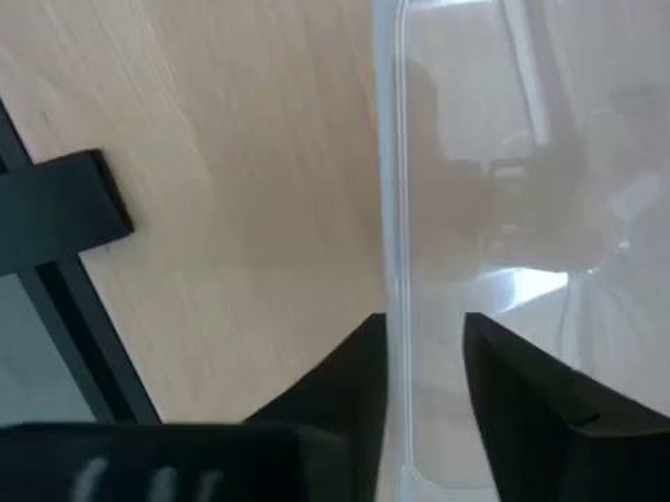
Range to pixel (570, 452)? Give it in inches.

2.2

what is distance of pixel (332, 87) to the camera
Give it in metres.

0.124

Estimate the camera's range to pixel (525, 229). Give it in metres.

0.131

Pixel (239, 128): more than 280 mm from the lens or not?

no

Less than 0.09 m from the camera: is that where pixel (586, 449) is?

yes

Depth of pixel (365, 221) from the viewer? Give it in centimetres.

13.4

